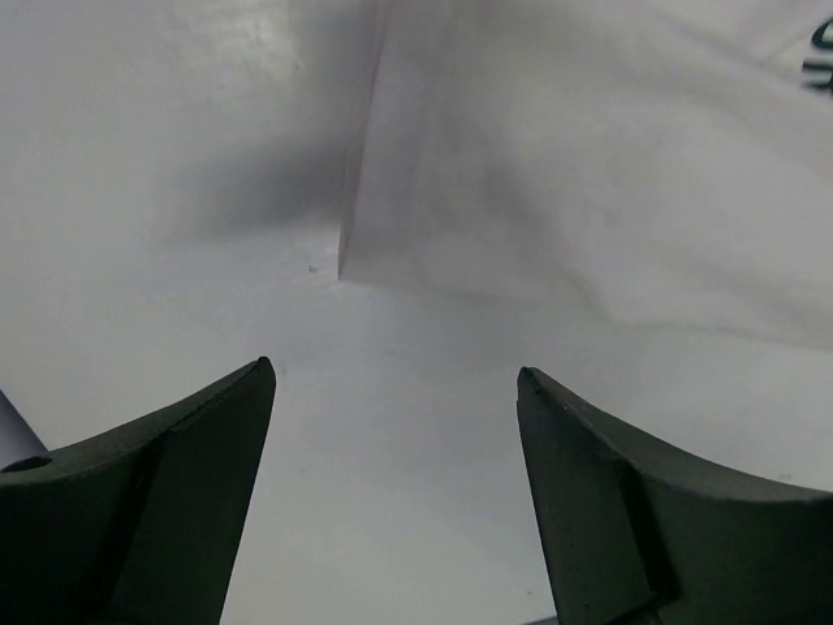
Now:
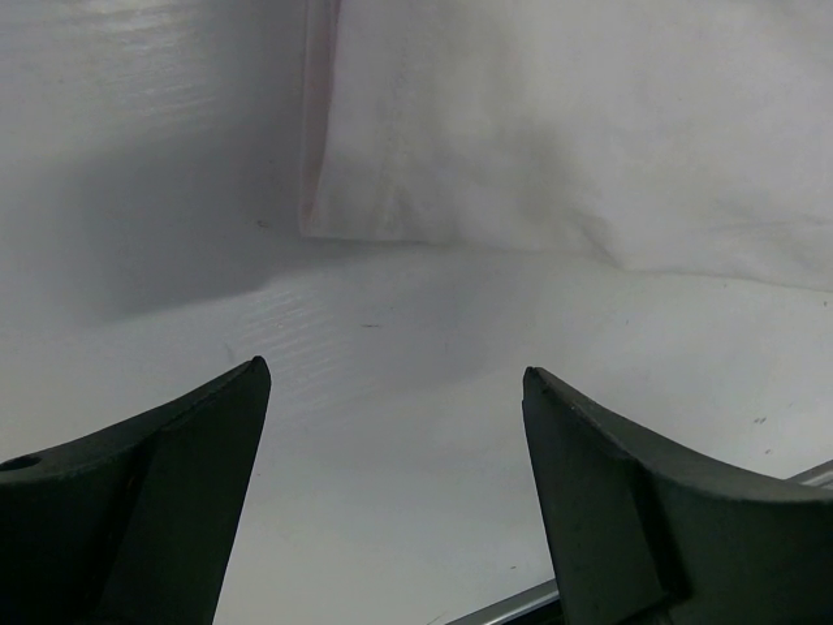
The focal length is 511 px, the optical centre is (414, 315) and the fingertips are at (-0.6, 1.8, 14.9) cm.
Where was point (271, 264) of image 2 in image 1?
[315, 302]
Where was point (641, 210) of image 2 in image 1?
[621, 268]
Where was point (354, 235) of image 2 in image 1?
[379, 276]
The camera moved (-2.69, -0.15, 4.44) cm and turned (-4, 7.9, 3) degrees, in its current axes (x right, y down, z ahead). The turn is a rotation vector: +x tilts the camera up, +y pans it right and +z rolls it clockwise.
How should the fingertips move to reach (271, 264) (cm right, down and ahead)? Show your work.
Match in image 1: (315, 302)
Lens distortion: small
Without the rotation = (315, 302) rotated by (4, -7.9, -3) degrees = (237, 272)
Parallax in x = 237 − 271 = -34 px
Pixels from centre = 237 − 414 = -177 px
Depth = (focal length × move right − pixels from centre × move ahead) / parallax = (511 × (-2.69) − (-177) × 4.44) / (-34) = (-1374.59 − (-785.88)) / (-34) = -588.71 / (-34) = 17.3 cm
Right of the camera = (x − centre x) × depth / focal length = (271 − 414) × 17.3 / 511 = -4.8 cm
Down from the camera = (y − centre y) × depth / focal length = (264 − 315) × 17.3 / 511 = -1.7 cm
From the fingertips = (right, down, depth) − fingertips = (-4.8, -1.7, 17.3) − (-0.6, 1.8, 14.9) = (-4.2, -3.5, 2.4) cm
Between the fingers? no
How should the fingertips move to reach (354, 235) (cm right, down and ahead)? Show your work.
Match in image 1: (379, 276)
Lens distortion: small
Without the rotation = (379, 276) rotated by (4, -7.9, -3) degrees = (303, 243)
Parallax in x = 303 − 354 = -51 px
Pixels from centre = 303 − 414 = -111 px
Depth = (focal length × move right − pixels from centre × move ahead) / parallax = (511 × (-2.69) − (-111) × 4.44) / (-51) = (-1374.59 − (-492.84)) / (-51) = -881.75 / (-51) = 17.3 cm
Right of the camera = (x − centre x) × depth / focal length = (354 − 414) × 17.3 / 511 = -2.0 cm
Down from the camera = (y − centre y) × depth / focal length = (235 − 315) × 17.3 / 511 = -2.7 cm
From the fingertips = (right, down, depth) − fingertips = (-2.0, -2.7, 17.3) − (-0.6, 1.8, 14.9) = (-1.4, -4.5, 2.4) cm
Between the fingers? no
